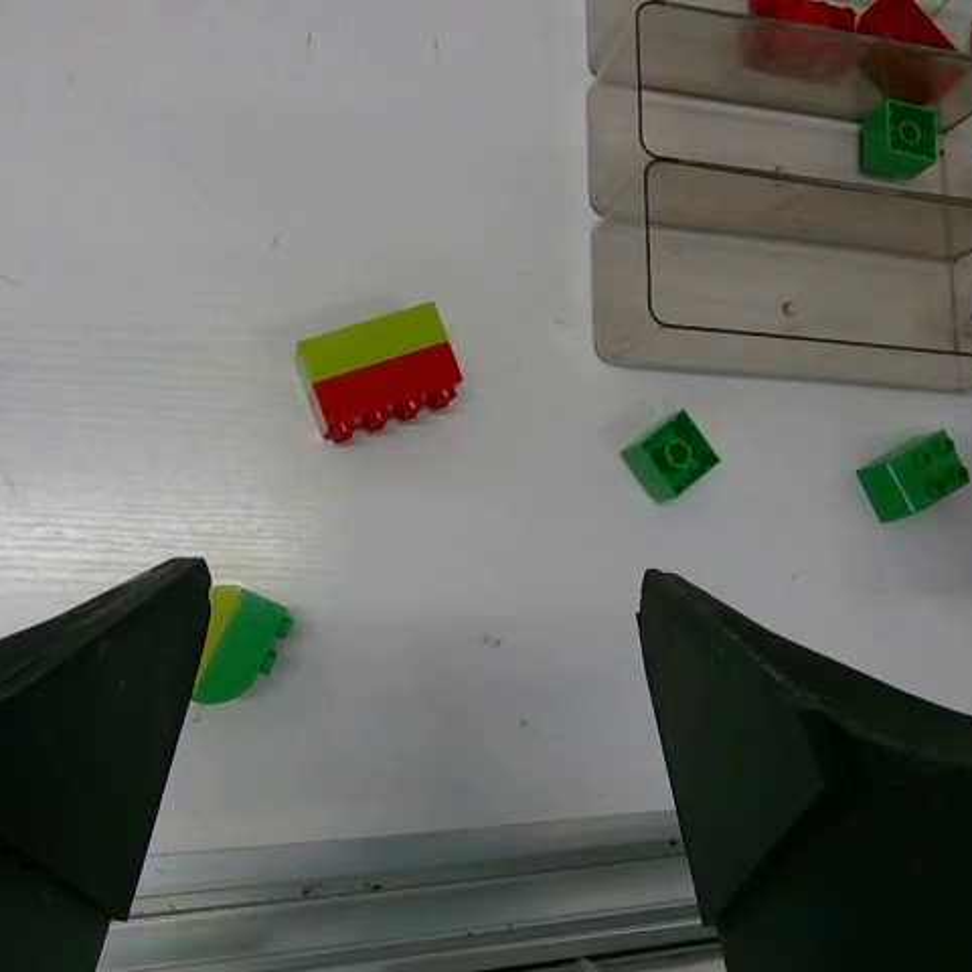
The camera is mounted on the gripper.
- If this photo were turned upside down, would the yellow-green brick at (351, 349) show up to the right or left of the green brick at (669, 456)? Return JSON.
- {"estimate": "right"}
- With image x growing to the right, if the target is the green brick at (669, 456) and the gripper is at the yellow-green brick at (351, 349), is the error (target x minus gripper x) positive or negative? Return JSON.
- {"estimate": "positive"}
